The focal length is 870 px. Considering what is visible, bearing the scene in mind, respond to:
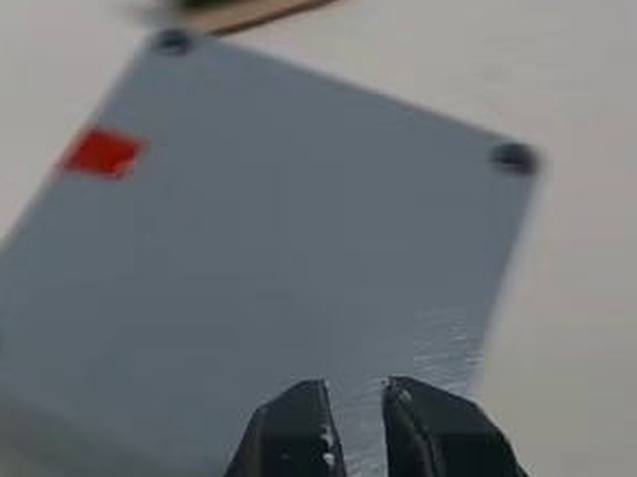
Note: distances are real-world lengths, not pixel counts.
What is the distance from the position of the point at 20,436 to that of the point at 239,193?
0.157ft

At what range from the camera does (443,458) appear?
7.4 centimetres

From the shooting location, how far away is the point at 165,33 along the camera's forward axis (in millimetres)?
154

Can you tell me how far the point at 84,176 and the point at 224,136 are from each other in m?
0.02

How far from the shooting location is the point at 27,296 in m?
0.12

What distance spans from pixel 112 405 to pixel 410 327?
42mm

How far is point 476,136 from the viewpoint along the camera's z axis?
144 mm

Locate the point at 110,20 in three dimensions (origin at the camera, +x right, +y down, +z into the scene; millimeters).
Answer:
(-55, -56, 230)

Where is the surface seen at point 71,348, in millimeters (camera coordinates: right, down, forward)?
(-33, 15, 112)

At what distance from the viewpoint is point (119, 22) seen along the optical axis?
230 mm

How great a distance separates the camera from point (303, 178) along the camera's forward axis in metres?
0.14

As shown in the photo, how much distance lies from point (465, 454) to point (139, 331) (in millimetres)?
55

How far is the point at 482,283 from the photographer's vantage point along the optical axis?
5.01 inches

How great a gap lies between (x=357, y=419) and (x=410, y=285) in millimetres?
24

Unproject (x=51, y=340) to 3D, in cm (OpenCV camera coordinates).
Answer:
(-3.6, 1.4, 11.2)

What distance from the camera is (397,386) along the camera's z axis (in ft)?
0.31

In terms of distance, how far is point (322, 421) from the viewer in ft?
0.26
